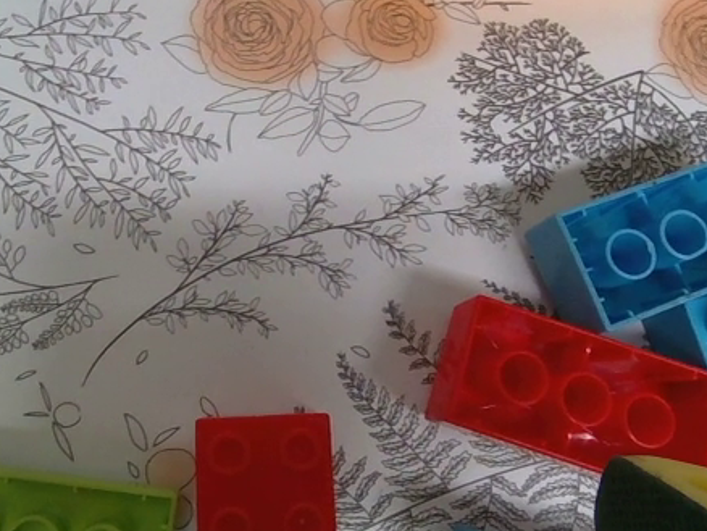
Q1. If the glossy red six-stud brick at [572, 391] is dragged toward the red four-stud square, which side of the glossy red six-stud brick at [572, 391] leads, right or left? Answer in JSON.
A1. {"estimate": "left"}

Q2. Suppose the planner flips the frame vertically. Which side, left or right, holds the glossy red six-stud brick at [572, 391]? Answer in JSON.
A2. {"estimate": "right"}

